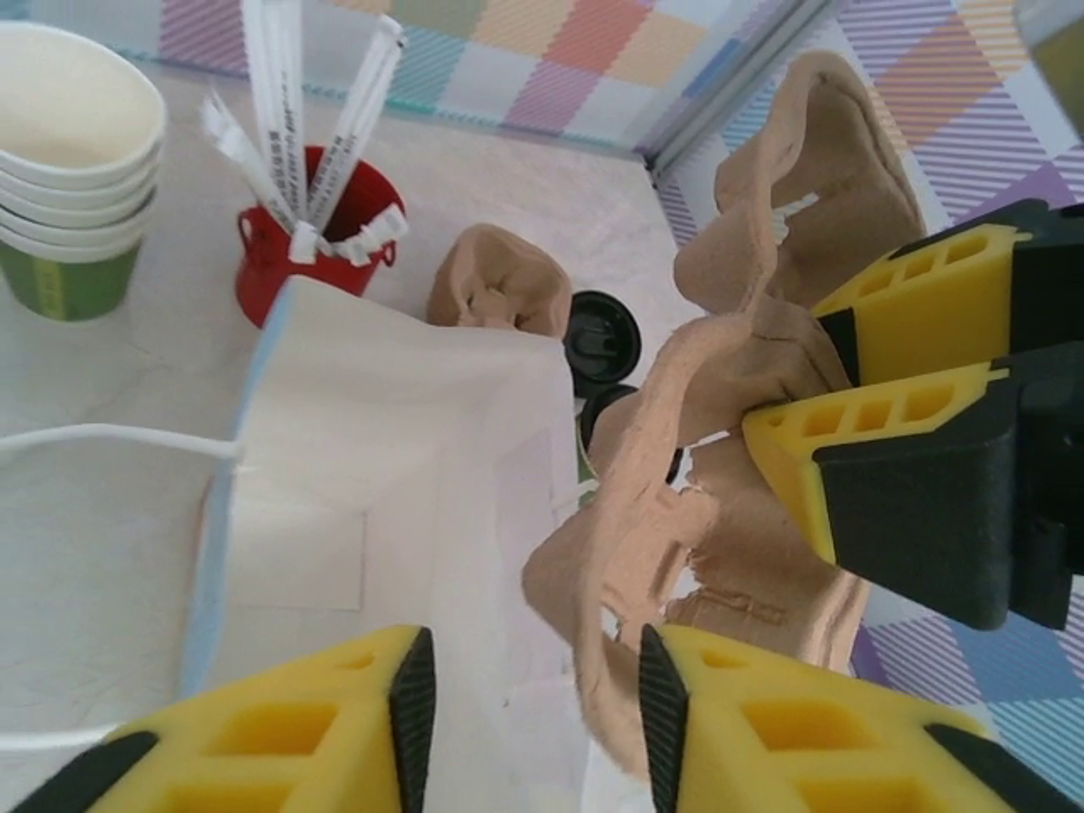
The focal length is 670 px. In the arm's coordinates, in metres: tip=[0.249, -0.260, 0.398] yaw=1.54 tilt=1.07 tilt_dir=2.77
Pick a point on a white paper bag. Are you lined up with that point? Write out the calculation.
White paper bag: at (407, 439)
Spot straight below the gripper: (183, 758)
Error right in the picture ≈ 0.056 m
Error up in the picture ≈ 0.147 m
Picture right, in the arm's axes = (cos(yaw), sin(yaw)) = (cos(1.54), sin(1.54)) = (0.031, 1.000)
Picture up, in the arm's axes = (-sin(yaw), cos(yaw)) = (-1.000, 0.031)
Move = error right · picture right + error up · picture up = 0.056 · (0.031, 1.000) + 0.147 · (-1.000, 0.031) = (-0.145, 0.061) m
Target = tip + move = (0.249, -0.260) + (-0.145, 0.061) = (0.104, -0.199) m
Distance to move = √((-0.145)² + 0.061²) = 0.157 m
Lined up (within 0.02 m)? 0.157 ≥ 0.02, so no
